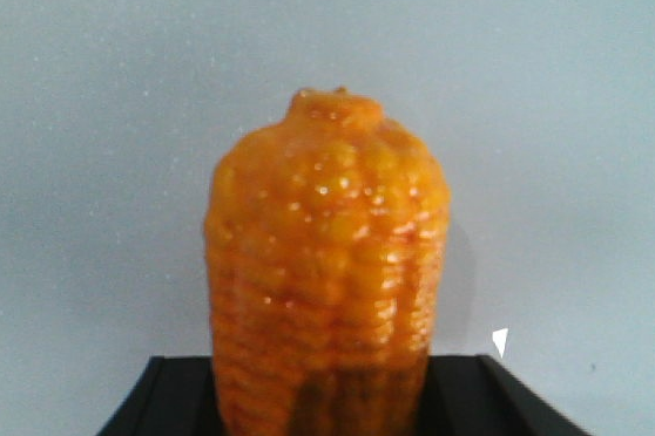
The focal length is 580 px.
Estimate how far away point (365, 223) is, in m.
0.088
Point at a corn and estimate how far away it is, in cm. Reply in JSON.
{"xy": [329, 212], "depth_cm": 8.7}
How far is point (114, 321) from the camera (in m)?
0.144
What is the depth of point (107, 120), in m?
0.134
